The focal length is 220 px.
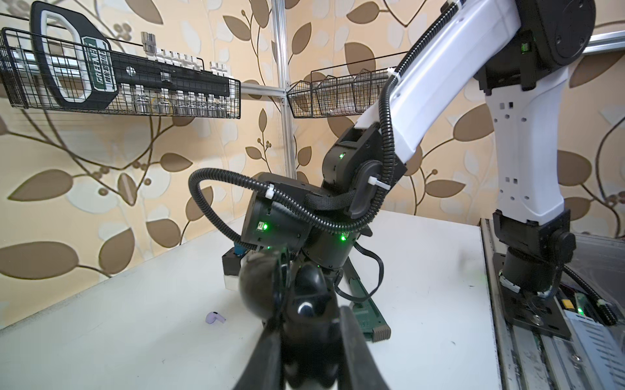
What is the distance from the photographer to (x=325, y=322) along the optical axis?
73mm

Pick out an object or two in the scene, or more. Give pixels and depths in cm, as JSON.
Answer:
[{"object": "glossy black case", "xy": [305, 293], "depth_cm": 9.0}]

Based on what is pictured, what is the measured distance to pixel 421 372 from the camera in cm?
27.6

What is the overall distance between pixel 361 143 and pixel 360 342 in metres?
0.172

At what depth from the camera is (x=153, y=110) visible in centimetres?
42.1

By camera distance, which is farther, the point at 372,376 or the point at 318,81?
the point at 318,81

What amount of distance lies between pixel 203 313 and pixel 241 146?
54.9 cm

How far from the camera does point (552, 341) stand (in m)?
0.302

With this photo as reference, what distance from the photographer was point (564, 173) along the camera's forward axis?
1.789 feet

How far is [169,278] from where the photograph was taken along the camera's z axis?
19.07 inches

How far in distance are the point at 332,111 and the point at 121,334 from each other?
75.8 cm

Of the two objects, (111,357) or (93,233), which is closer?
(111,357)

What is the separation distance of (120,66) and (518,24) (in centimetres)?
56.4

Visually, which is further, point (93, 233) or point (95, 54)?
point (93, 233)

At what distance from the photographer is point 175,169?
0.617 meters

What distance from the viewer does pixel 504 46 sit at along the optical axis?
9.84 inches

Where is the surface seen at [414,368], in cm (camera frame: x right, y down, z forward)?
(13.2, 21.0, 28.2)

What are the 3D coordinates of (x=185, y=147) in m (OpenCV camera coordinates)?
(-0.367, -0.129, 0.631)
